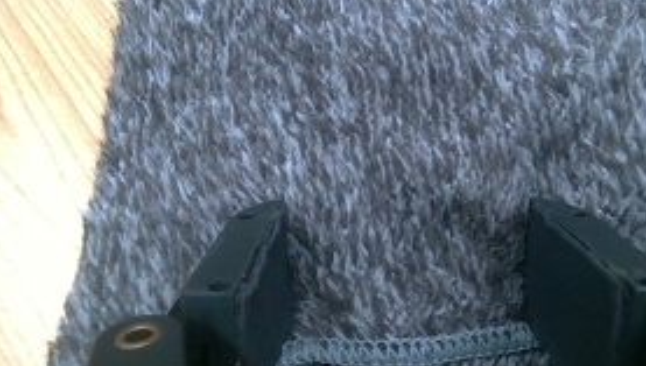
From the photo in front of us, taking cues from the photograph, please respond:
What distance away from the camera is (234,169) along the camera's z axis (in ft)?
0.34

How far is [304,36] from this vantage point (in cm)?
12.3

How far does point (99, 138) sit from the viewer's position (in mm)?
129

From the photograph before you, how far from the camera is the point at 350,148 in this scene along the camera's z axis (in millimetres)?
103

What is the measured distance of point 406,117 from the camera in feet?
0.35

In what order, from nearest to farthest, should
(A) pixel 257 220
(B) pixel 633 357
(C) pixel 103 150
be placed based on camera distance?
(B) pixel 633 357
(A) pixel 257 220
(C) pixel 103 150

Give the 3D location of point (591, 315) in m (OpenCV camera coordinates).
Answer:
(0.037, 0.019, 0.067)

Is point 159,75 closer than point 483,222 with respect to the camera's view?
No

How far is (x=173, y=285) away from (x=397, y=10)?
8.3 cm

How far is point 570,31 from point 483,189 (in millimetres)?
51

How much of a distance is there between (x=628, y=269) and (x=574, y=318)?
0.01 meters

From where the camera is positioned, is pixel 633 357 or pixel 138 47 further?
pixel 138 47

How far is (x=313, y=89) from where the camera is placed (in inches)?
4.48

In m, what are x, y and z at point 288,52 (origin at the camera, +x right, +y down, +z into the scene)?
(-0.008, -0.031, 0.121)

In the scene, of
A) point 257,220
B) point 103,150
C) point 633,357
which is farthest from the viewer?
point 103,150

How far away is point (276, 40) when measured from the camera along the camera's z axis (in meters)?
0.12

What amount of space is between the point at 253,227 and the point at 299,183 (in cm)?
1.9

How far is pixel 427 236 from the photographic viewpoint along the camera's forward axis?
94 mm

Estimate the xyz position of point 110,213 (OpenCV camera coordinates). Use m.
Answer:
(-0.041, 0.006, 0.102)

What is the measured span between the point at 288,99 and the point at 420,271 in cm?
4.8

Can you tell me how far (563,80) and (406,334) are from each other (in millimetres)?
66

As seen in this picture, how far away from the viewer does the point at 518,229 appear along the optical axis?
0.307 ft

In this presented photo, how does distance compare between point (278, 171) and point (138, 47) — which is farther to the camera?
point (138, 47)
